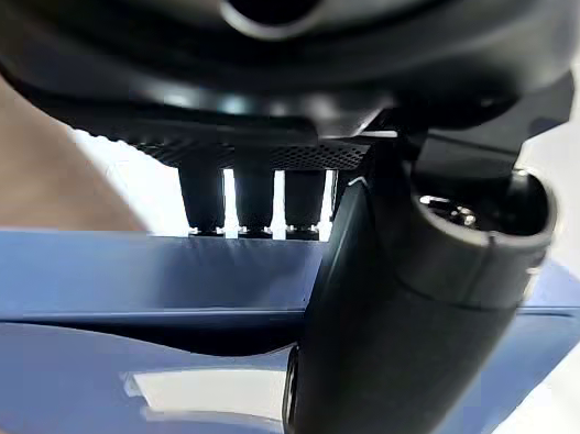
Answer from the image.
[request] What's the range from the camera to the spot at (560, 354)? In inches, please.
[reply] about 5.2in
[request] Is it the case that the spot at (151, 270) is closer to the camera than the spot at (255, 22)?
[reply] no
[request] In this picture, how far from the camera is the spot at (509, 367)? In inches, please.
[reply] about 5.1in
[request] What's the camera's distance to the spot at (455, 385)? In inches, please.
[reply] about 2.7in
